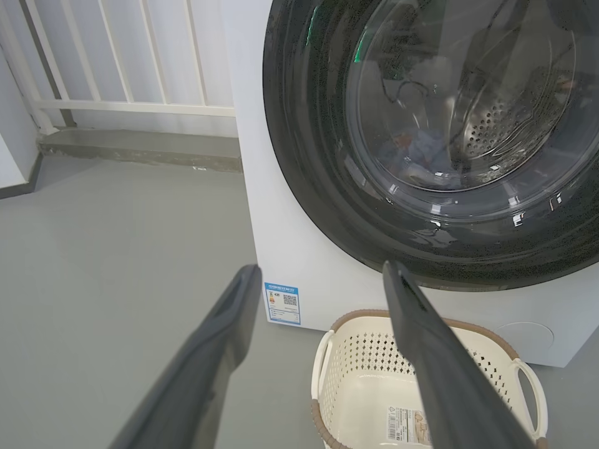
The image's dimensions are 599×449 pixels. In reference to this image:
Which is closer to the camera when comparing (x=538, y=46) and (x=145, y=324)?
(x=538, y=46)

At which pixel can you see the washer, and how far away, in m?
(282, 237), 0.487 m

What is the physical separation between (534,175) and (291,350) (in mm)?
491

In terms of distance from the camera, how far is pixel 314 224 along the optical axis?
1.488 ft

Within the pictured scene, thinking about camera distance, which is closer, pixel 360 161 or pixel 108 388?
pixel 360 161

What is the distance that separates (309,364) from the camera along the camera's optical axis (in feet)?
1.821

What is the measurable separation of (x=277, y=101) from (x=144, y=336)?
54.8 centimetres

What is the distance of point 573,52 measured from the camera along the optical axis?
0.262 metres

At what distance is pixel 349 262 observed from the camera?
47.5 centimetres

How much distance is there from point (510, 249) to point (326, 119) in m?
0.279

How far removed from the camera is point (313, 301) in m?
0.550

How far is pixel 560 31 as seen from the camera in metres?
0.258

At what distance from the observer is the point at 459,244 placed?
14.68 inches

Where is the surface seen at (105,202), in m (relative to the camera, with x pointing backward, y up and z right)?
(-1.135, 0.078, -0.690)

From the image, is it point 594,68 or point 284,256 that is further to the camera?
point 284,256

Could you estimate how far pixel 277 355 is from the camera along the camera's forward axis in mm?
576

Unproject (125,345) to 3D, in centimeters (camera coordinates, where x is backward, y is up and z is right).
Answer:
(-62.0, -23.7, -33.8)

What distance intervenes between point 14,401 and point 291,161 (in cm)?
63.2
